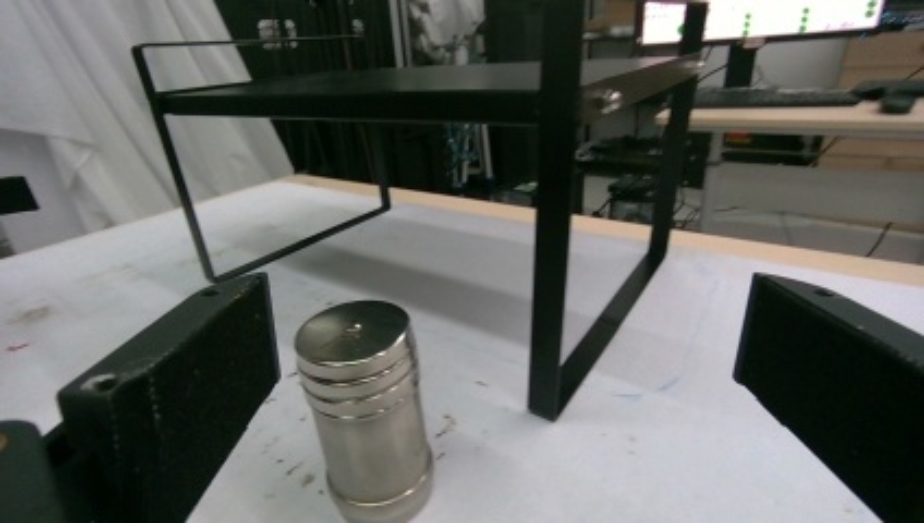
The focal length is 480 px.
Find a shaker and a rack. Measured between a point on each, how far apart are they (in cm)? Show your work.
Shaker: at (365, 410), depth ≈ 15.3 cm
Rack: at (436, 103), depth ≈ 19.8 cm
Difference in the image plane ≈ 11.6 cm
Depth difference = 19.8 - 15.3 = 4.5 cm
Total distance = √(difference in the image plane² + depth difference²) = √(11.6² + 4.5²) = 12.4 cm
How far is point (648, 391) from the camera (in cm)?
23.8
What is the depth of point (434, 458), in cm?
20.9
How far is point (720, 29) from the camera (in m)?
1.37
